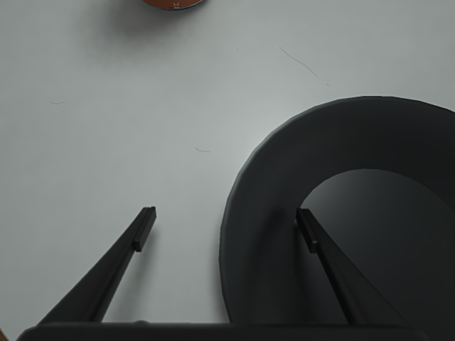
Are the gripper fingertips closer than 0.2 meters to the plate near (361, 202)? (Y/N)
Y

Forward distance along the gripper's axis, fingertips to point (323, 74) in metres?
0.07 meters

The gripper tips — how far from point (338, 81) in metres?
0.12 meters

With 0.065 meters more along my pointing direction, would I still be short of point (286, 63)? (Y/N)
Y

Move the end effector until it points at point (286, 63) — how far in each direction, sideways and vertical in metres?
0.04 meters to the right, 0.07 meters up

